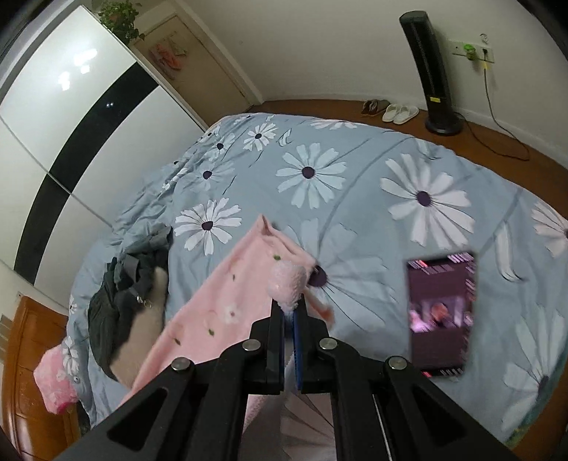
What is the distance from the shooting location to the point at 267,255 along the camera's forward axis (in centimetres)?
39.2

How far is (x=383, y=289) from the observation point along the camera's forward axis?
0.919 feet

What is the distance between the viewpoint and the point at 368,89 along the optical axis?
4.653 feet

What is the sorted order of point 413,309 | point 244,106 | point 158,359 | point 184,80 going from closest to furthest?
point 413,309 → point 158,359 → point 184,80 → point 244,106

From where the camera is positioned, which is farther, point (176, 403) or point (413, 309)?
point (413, 309)

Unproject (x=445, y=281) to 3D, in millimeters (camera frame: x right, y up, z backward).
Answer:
(148, -45, -163)

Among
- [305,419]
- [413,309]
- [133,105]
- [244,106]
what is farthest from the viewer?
[244,106]

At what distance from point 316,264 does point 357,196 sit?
139mm

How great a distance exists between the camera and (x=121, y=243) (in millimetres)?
767

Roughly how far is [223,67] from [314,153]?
9.937 feet

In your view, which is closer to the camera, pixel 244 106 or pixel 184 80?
pixel 184 80

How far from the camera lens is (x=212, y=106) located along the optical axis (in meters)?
2.708

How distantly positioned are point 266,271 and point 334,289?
0.123 m

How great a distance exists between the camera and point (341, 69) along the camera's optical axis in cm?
141.4

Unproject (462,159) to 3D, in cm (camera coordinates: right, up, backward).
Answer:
(32.1, 13.4, -29.9)

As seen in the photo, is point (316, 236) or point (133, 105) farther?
point (133, 105)

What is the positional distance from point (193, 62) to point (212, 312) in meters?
3.266

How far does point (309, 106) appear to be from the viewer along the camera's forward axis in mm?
1999

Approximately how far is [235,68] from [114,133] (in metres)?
2.053

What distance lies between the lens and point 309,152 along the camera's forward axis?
1.709ft

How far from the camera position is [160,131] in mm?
1330

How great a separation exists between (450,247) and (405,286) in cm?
9.0

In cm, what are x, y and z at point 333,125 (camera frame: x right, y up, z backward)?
(12.7, 27.6, -53.5)
